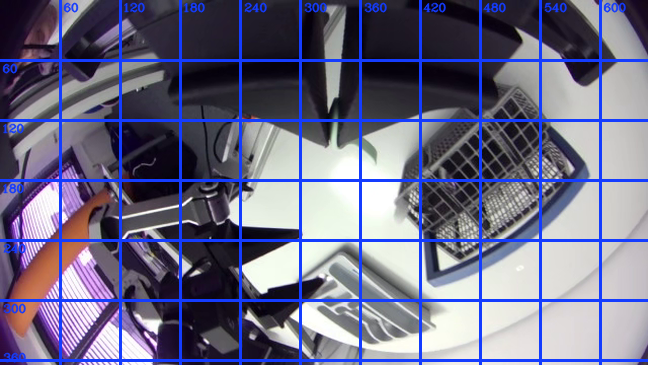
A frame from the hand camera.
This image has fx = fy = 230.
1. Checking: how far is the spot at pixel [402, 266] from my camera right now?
The camera is 51.0cm from the spot at pixel [402, 266].
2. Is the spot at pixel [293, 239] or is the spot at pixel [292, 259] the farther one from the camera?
The spot at pixel [292, 259] lies farther out.
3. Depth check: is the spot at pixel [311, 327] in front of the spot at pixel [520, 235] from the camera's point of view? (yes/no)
No.
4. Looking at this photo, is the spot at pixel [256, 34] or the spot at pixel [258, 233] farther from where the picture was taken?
The spot at pixel [258, 233] sits farther back.
